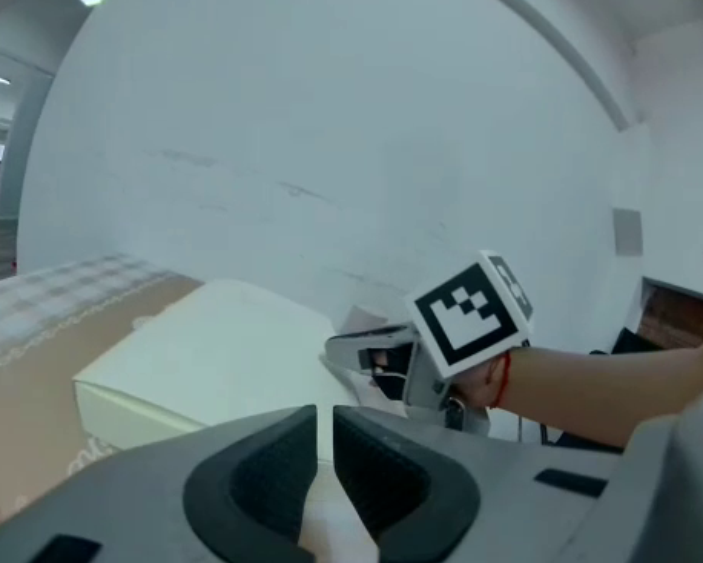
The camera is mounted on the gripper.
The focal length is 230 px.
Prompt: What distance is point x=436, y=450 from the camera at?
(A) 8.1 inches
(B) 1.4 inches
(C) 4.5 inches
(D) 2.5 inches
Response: (D) 2.5 inches

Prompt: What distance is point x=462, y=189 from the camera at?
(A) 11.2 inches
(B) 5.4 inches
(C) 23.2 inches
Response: (C) 23.2 inches

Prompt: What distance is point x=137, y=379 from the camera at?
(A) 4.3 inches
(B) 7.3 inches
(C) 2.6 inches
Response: (A) 4.3 inches

